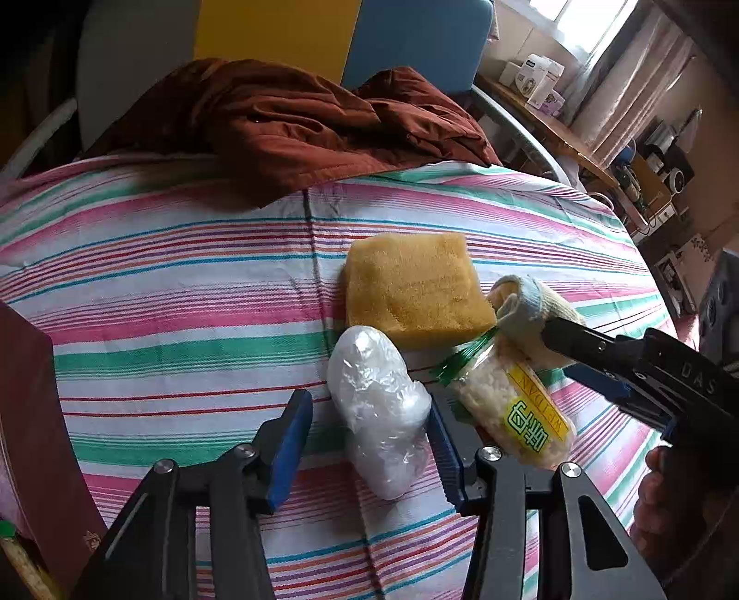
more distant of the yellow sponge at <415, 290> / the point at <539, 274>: point at <539, 274>
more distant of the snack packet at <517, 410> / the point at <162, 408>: snack packet at <517, 410>
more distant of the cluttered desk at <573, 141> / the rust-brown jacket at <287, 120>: cluttered desk
